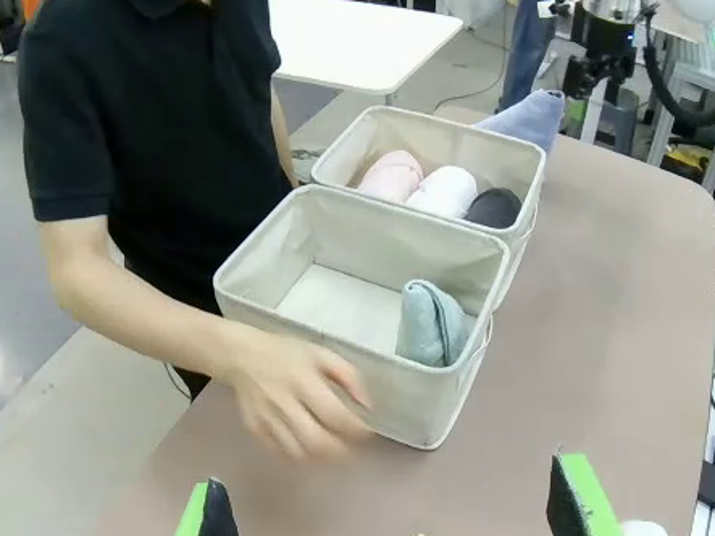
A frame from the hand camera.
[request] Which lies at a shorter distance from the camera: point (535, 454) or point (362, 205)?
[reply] point (535, 454)
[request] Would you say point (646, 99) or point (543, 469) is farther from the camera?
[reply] point (646, 99)
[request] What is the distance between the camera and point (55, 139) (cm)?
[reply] 54.0
